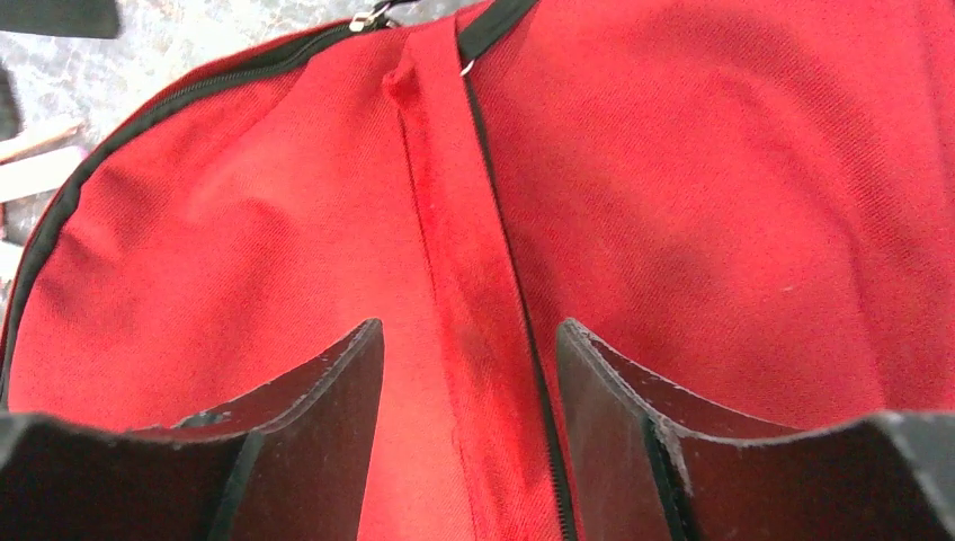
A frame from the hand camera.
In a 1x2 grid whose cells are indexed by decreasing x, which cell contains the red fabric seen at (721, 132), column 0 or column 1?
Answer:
column 0
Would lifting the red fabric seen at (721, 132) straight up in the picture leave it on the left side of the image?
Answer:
no
